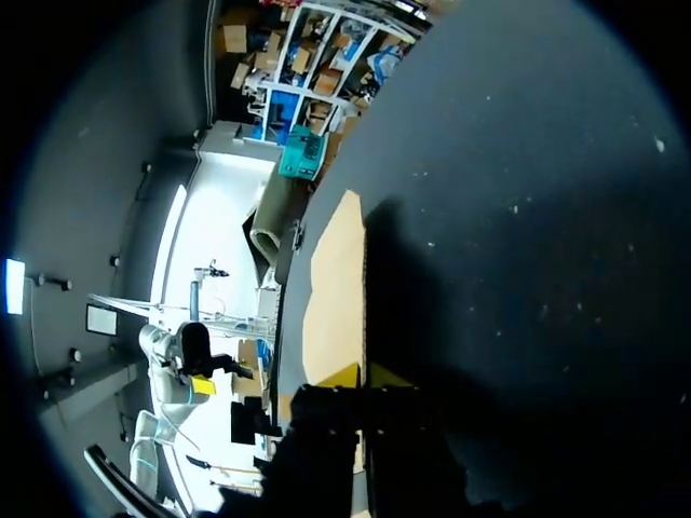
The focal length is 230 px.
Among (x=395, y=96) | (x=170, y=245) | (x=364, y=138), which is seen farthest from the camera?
(x=170, y=245)

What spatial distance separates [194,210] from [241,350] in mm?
2343

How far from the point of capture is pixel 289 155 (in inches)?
61.33

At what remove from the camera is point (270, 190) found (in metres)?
1.787

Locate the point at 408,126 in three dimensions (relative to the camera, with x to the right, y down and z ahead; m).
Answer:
(0.040, -0.124, 0.155)

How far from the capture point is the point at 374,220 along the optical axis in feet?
0.602

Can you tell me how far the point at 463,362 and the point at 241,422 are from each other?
3147mm

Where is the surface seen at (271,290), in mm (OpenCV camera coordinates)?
(-652, 104, 1569)

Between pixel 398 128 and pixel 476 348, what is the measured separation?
0.614 ft

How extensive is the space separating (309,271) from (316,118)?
282.8 cm

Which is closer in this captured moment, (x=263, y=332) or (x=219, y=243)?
(x=263, y=332)

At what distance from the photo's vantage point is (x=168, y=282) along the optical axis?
235.6cm

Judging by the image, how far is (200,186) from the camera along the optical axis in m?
2.635

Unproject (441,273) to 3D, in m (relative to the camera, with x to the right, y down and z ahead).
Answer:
(0.038, -0.001, 0.103)

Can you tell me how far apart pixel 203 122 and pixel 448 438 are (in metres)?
4.196

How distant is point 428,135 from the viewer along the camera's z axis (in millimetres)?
128

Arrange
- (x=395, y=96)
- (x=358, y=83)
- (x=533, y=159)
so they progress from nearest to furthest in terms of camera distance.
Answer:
(x=533, y=159) → (x=395, y=96) → (x=358, y=83)

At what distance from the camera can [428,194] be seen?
0.402ft

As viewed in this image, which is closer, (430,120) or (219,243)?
(430,120)

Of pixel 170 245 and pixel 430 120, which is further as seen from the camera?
pixel 170 245

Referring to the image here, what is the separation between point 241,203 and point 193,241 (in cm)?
90.6

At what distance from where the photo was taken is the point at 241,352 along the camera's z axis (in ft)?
5.438

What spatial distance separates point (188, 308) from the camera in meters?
2.448
